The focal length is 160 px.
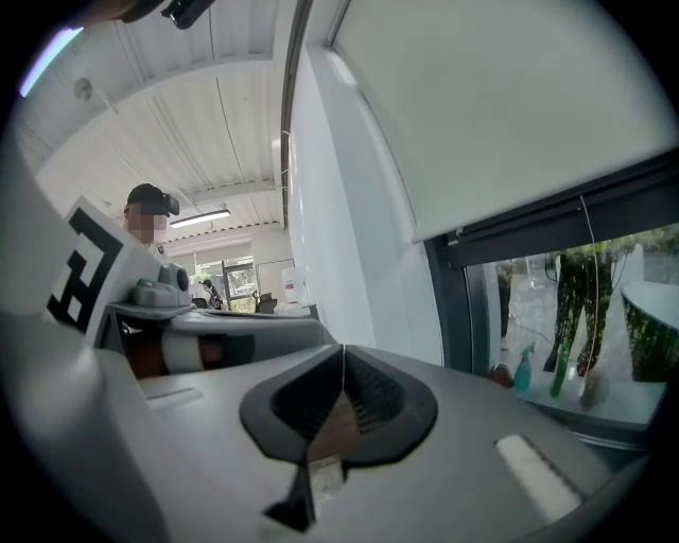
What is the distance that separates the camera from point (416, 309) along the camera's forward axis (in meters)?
0.412

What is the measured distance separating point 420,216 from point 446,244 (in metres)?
0.118

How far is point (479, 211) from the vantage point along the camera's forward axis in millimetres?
252

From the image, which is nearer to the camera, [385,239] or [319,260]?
[385,239]

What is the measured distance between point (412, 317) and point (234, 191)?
3.135 metres

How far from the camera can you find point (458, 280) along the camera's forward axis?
0.438m

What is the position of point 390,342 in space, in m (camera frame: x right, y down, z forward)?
(0.126, 0.185, 0.377)

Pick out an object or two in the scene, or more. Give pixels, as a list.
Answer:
- blind [498, 95]

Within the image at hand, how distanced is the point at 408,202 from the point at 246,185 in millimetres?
2931

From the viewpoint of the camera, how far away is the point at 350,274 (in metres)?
0.446

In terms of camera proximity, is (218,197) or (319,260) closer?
(319,260)

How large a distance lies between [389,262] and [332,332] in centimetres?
60.8

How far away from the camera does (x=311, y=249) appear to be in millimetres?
1022

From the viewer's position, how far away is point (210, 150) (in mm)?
1415

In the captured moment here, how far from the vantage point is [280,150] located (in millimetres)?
1660

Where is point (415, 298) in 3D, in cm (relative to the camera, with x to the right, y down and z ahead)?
(20.4, 8.1, 41.4)

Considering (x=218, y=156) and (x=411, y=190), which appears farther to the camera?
(x=218, y=156)

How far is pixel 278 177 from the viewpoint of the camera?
220.6 cm
